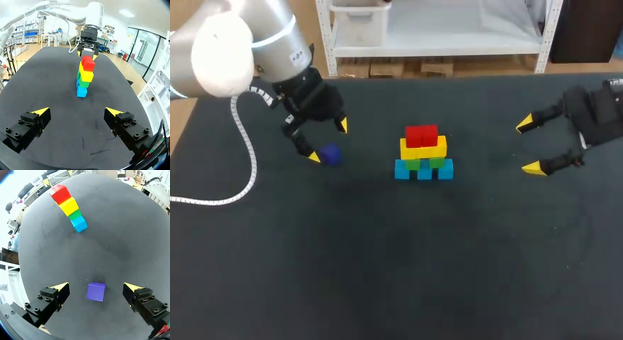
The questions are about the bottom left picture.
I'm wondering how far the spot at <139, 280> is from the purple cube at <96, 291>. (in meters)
0.100 m.
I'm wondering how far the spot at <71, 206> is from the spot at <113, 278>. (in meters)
0.173 m.
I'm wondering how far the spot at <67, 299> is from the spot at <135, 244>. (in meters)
0.215 m.
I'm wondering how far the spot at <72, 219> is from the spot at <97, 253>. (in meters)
0.103 m.
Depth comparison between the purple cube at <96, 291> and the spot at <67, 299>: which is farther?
The spot at <67, 299>.
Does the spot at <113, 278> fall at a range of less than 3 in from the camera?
Nope.
